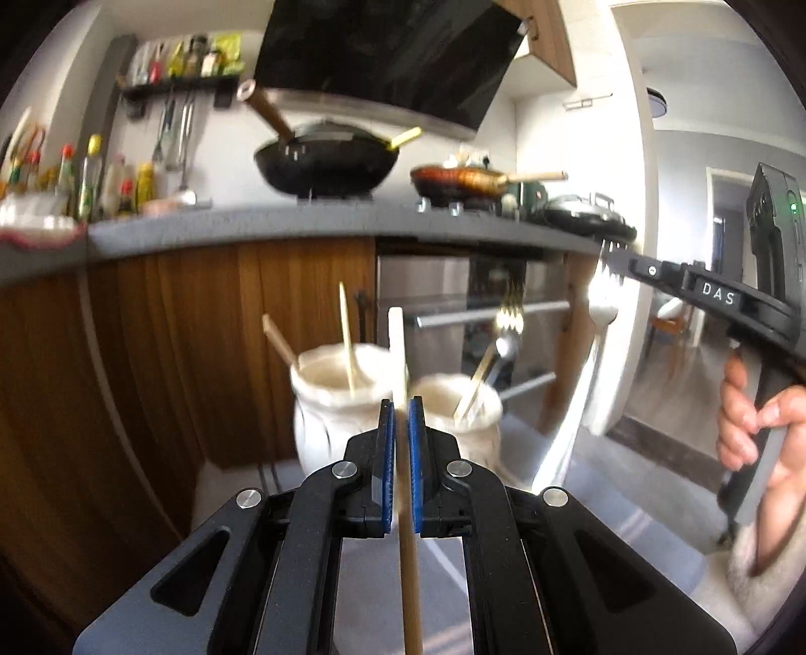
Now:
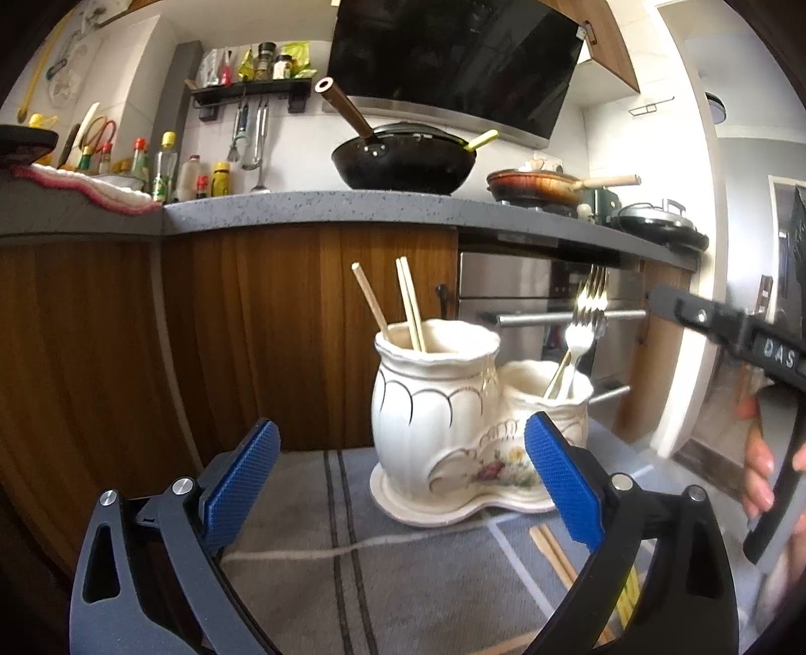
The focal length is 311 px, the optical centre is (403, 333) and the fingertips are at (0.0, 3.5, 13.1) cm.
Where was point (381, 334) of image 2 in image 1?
[294, 369]
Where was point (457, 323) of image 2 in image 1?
[367, 349]
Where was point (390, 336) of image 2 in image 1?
[302, 373]
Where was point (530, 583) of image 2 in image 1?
[460, 581]
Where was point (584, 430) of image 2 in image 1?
[495, 444]
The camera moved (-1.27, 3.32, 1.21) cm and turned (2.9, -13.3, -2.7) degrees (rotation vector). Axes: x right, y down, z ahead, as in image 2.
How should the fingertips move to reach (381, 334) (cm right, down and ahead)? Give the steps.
Same point in image 1: (294, 369)
Lens distortion: small
Corrected for the turn = (294, 369) rotated by (-2.9, 13.3, 2.7) degrees = (368, 380)
Disparity in y = 380 - 334 = 46 px
Pixels from centre = 380 - 333 = 47 px
Depth = (focal length * move down - pixels from centre * move ahead) / disparity = (311 * 3.32 - 47 * 1.21) / 46 = (1032.52 - 56.87) / 46 = 975.65 / 46 = 21.2 cm
Right of the camera = (x - centre x) * depth / focal length = (381 - 403) * 21.2 / 311 = -1.5 cm
Down from the camera = (y - centre y) * depth / focal length = (334 - 333) * 21.2 / 311 = 0.1 cm
Offset = (right, down, depth) - fingertips = (-1.5, 0.1, 21.2) - (0.0, 3.5, 13.1) = (-1.5, -3.4, 8.1) cm
Would the fingertips close on that exact spot? no
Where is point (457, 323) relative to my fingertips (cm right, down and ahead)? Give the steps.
Same point in image 1: (367, 349)
Lens distortion: small
Corrected for the turn = (367, 349) rotated by (-2.9, 13.3, 2.7) degrees = (438, 365)
Disparity in y = 365 - 323 = 42 px
Pixels from centre = 365 - 333 = 32 px
Depth = (focal length * move down - pixels from centre * move ahead) / disparity = (311 * 3.32 - 32 * 1.21) / 42 = (1032.52 - 38.72) / 42 = 993.8 / 42 = 23.7 cm
Right of the camera = (x - centre x) * depth / focal length = (457 - 403) * 23.7 / 311 = 4.1 cm
Down from the camera = (y - centre y) * depth / focal length = (323 - 333) * 23.7 / 311 = -0.8 cm
Offset = (right, down, depth) - fingertips = (4.1, -0.8, 23.7) - (0.0, 3.5, 13.1) = (4.1, -4.3, 10.6) cm
Would the fingertips close on that exact spot? no
